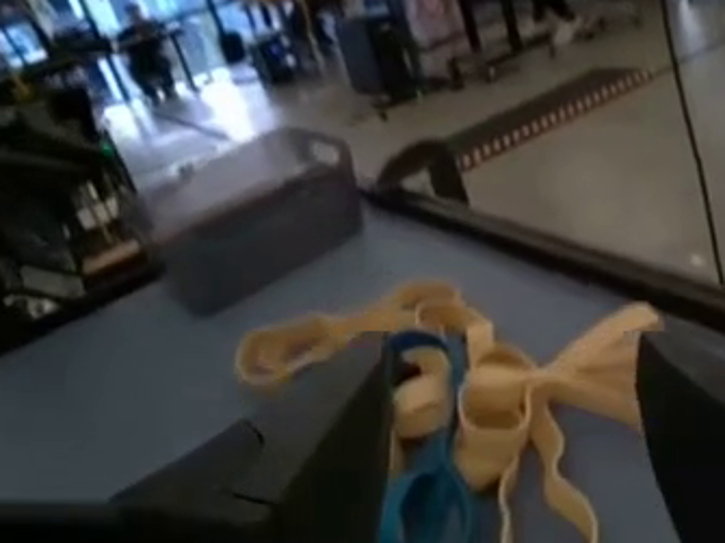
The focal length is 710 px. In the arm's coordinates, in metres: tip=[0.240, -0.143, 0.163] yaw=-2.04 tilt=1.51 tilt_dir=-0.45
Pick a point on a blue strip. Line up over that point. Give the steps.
Blue strip: at (429, 502)
Where the gripper would land: below the image
Gap right in the image ≈ -0.071 m
Gap up in the image ≈ 0.149 m
Image right, in the arm's axes = (cos(yaw), sin(yaw)) = (cos(-2.04), sin(-2.04)) = (-0.452, -0.892)
Image up, in the arm's axes = (-sin(yaw), cos(yaw)) = (0.892, -0.452)
Move = gap right × image right + gap up × image up = -0.071 × (-0.452, -0.892) + 0.149 × (0.892, -0.452) = (0.165, -0.004) m
Goal = tip + move = (0.240, -0.143) + (0.165, -0.004) = (0.405, -0.147) m
Distance to move = √(0.165² + (-0.004)²) = 0.165 m
Lined up before the move (within 0.02 m)? 0.165 ≥ 0.02, so no
